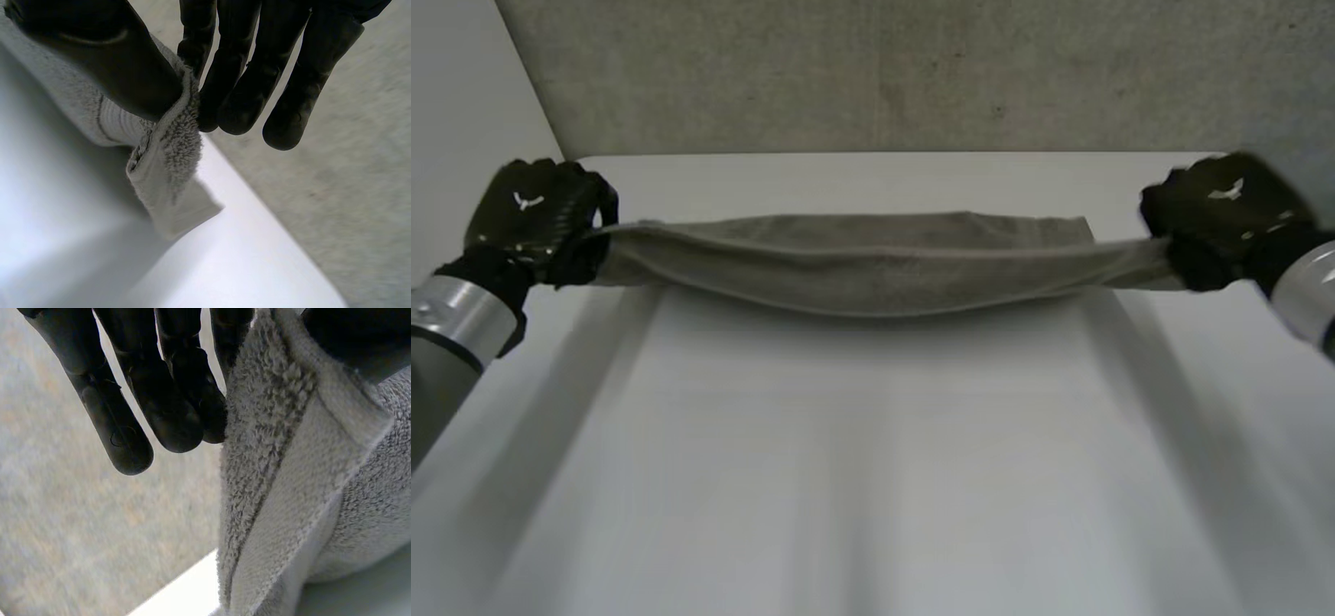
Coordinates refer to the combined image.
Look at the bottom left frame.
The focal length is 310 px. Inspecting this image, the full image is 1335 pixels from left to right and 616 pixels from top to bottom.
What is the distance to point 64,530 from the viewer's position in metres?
0.555

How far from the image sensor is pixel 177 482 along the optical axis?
615 mm

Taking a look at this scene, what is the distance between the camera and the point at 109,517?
576 millimetres

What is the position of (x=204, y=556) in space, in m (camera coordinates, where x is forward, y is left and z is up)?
(0.612, 0.002, -0.192)

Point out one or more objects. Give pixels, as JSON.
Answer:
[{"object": "towel", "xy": [344, 474]}, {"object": "white table", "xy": [391, 606]}]

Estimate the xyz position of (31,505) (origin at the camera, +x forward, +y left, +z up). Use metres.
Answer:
(0.545, 0.305, -0.077)

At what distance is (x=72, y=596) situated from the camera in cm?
54.8

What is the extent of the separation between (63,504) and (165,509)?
0.183 meters

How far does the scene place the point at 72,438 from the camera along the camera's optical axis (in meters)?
0.571

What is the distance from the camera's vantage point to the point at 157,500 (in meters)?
0.601

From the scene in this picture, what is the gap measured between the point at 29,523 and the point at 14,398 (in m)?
0.222

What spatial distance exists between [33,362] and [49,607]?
437 mm

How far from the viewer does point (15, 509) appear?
0.538m

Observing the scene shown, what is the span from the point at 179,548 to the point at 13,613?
298 mm

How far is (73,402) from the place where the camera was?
1.897ft
